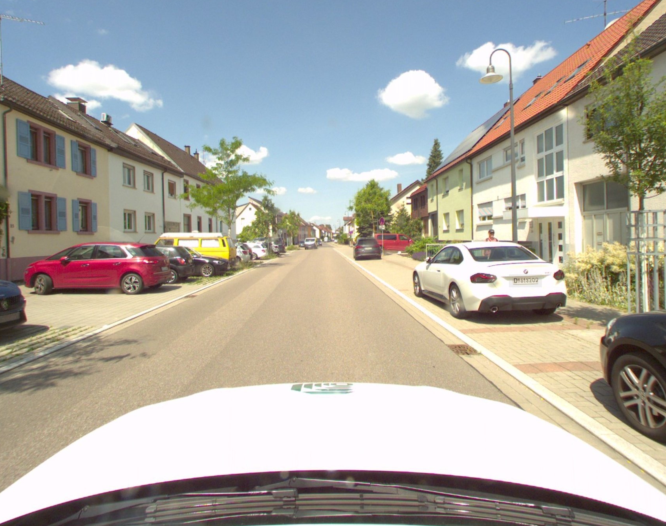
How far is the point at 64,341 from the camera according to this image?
20.4ft

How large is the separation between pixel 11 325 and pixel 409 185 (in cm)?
6462

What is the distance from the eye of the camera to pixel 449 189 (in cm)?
3051

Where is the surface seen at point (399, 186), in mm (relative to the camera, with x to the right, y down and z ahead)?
(12558, -14613, 72732)

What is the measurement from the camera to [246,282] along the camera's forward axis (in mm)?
14836

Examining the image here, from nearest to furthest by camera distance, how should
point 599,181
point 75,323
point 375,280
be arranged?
point 599,181 → point 75,323 → point 375,280

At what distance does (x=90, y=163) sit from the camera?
63.3 ft

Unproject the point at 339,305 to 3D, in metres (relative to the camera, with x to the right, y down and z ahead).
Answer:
(0.13, 0.96, 8.99)

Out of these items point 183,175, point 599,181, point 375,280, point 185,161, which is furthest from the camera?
point 185,161

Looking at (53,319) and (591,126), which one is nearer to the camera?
(591,126)

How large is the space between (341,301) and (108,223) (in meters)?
17.7

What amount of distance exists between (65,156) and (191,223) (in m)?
16.6

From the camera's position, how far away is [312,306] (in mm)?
8933

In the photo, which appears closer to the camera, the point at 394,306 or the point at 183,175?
the point at 394,306

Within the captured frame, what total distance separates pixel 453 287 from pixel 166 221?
2670 centimetres

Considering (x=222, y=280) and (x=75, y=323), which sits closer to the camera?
(x=75, y=323)

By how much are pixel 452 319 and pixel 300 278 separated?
28.6 ft

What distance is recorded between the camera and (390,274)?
1615 cm

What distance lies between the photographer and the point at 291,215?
6463cm

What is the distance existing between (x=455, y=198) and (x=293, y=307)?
77.5 ft

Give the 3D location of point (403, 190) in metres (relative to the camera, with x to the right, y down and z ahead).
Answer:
(12.12, -12.50, 66.22)

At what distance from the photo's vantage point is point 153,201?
26596 millimetres

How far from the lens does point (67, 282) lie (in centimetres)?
1142
